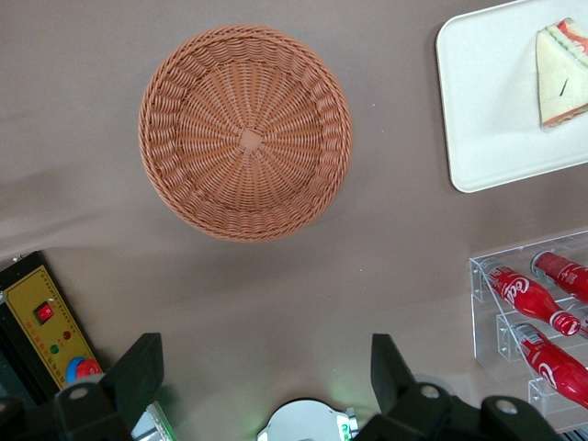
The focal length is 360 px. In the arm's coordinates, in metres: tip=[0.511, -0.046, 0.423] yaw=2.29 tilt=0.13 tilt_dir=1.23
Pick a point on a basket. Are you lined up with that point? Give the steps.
Basket: pixel (245, 119)
Going straight down, the gripper lands at: (270, 188)
Error right in the picture ≈ -0.034 m
Error up in the picture ≈ 0.102 m
Picture right, in the arm's axes = (cos(yaw), sin(yaw)) = (cos(2.29), sin(2.29)) = (-0.659, 0.752)
Picture up, in the arm's axes = (-sin(yaw), cos(yaw)) = (-0.752, -0.659)
Move = error right × picture right + error up × picture up = -0.034 × (-0.659, 0.752) + 0.102 × (-0.752, -0.659) = (-0.054, -0.093) m
Target = tip + move = (0.511, -0.046) + (-0.054, -0.093) = (0.457, -0.139) m
Distance to move = √((-0.054)² + (-0.093)²) = 0.108 m
Lined up (within 0.02 m)? 0.108 ≥ 0.02, so no
